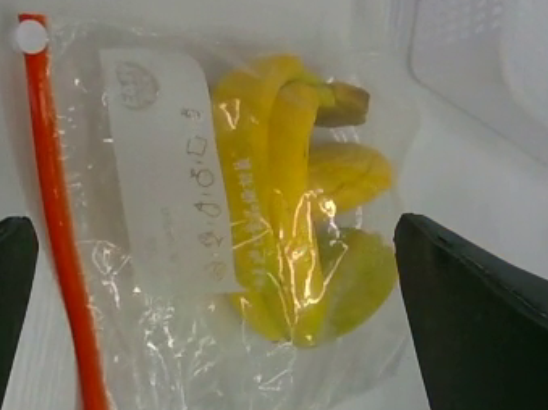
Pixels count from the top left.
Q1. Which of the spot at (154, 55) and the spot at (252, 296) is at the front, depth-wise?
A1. The spot at (154, 55) is in front.

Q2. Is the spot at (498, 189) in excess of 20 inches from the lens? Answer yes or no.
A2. yes

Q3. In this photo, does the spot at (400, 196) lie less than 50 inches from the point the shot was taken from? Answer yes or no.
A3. yes

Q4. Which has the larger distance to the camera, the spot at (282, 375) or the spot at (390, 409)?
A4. My answer is the spot at (390, 409).

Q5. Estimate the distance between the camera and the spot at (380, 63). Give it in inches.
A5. That's 19.8 inches.

